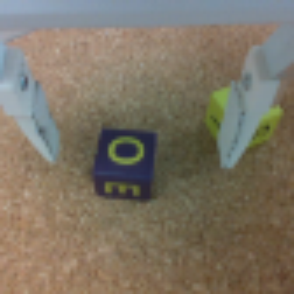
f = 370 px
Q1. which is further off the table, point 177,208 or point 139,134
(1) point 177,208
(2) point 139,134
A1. (2) point 139,134

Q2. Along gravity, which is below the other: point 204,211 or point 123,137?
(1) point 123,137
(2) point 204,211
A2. (2) point 204,211

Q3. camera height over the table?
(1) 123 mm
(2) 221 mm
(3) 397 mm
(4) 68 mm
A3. (2) 221 mm

